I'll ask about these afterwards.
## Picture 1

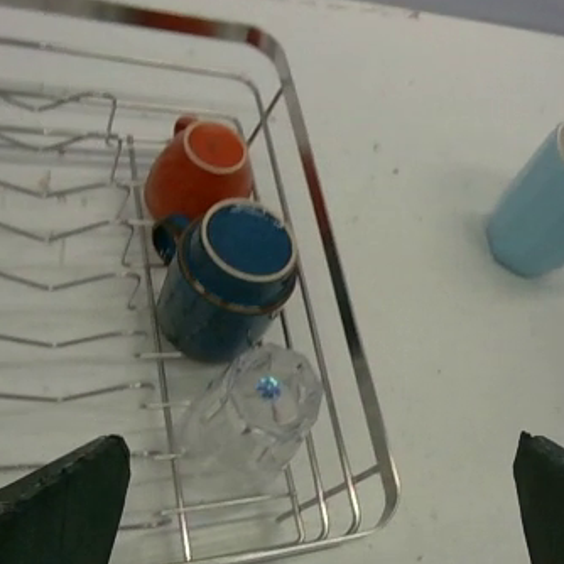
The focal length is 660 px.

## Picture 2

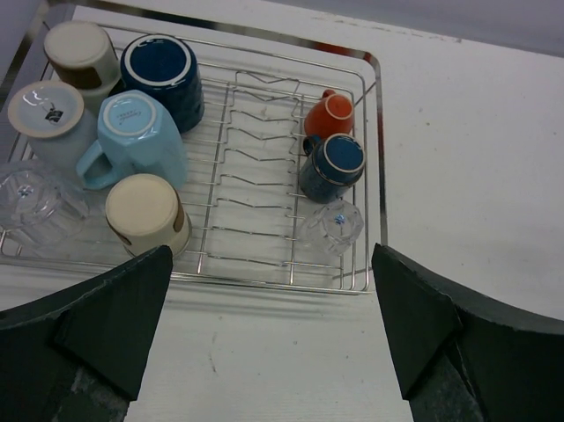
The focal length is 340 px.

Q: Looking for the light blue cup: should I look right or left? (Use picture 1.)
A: Right.
